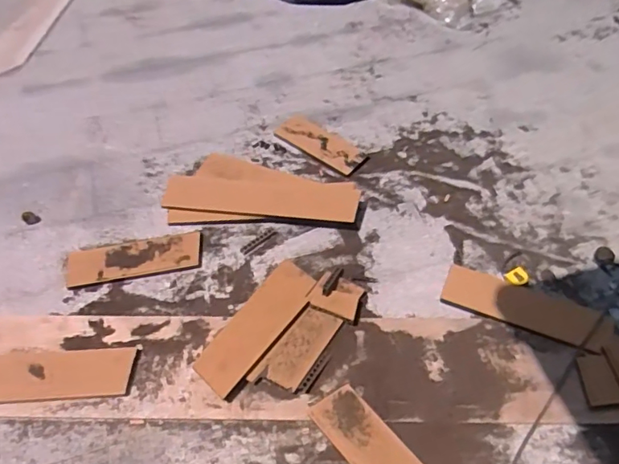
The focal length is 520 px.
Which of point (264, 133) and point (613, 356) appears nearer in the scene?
point (613, 356)

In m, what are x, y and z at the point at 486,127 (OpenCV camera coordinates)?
(0.762, -0.451, 2.235)

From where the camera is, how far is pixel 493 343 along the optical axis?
1.61m

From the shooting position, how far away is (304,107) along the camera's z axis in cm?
234.2

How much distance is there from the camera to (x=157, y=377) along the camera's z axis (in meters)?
1.55

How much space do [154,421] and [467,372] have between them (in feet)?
3.05

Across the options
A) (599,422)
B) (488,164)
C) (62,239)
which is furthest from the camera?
(488,164)

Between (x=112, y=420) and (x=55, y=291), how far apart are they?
1.642ft

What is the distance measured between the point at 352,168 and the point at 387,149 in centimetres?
18.6

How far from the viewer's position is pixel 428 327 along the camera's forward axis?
65.17 inches

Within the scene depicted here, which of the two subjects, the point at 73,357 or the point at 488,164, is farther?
the point at 488,164

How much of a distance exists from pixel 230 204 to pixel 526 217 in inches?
43.34

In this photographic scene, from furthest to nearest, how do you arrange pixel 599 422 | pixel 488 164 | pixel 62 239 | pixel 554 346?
pixel 488 164 > pixel 62 239 > pixel 554 346 > pixel 599 422

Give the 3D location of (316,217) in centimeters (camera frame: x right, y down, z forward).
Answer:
(2.5, -5.4, 190.0)

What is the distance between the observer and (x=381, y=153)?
2.16 metres

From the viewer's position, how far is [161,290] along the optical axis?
5.759 feet

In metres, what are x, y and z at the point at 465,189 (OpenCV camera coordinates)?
(0.606, -0.164, 2.015)

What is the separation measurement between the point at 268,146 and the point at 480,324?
1.09 meters

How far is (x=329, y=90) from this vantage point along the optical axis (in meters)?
2.44

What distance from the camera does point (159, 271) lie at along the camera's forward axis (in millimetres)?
1781

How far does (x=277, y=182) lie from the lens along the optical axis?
1977 mm

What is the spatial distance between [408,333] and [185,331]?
710 millimetres

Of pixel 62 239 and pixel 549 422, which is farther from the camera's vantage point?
pixel 62 239
